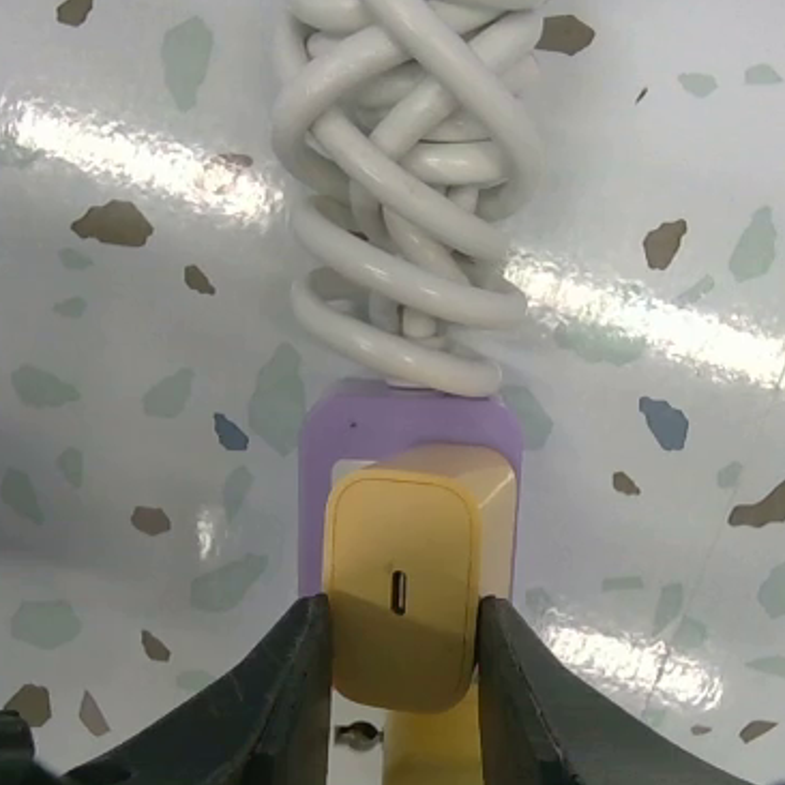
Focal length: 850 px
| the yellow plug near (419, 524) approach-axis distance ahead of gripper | 6 millimetres |
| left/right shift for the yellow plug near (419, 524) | right: 2 millimetres |
